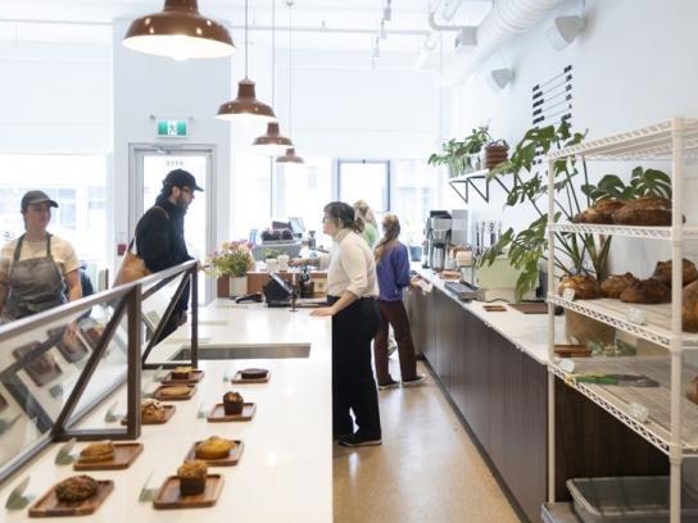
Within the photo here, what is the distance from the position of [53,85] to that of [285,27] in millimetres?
3287

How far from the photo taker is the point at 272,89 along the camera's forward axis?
30.0 feet

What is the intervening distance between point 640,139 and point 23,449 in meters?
2.08

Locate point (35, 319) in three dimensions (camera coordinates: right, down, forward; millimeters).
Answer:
(-536, 100, 1131)

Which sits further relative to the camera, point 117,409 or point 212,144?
point 212,144

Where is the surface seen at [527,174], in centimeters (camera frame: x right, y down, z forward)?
(143, -70, 551)

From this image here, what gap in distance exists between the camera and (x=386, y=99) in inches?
369

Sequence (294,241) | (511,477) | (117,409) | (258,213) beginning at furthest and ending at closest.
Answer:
(258,213) → (294,241) → (511,477) → (117,409)

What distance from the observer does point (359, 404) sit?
4470 mm

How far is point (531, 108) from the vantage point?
17.3 feet

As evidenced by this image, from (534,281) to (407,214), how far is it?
6328mm

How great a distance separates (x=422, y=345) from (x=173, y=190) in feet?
11.8

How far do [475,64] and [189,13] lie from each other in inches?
166

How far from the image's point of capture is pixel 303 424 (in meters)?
2.10

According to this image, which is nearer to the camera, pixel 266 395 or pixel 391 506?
pixel 266 395

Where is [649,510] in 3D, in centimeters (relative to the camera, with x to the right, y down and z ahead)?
(117, 97, 269)

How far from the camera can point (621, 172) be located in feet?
12.0

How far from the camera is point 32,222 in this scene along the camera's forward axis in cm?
376

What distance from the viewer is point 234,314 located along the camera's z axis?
447 cm

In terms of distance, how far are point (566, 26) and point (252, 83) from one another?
6.37ft

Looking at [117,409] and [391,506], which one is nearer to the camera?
[117,409]

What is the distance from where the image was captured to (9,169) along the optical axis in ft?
29.0

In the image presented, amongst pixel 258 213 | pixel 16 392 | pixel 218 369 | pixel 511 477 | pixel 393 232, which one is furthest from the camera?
pixel 258 213
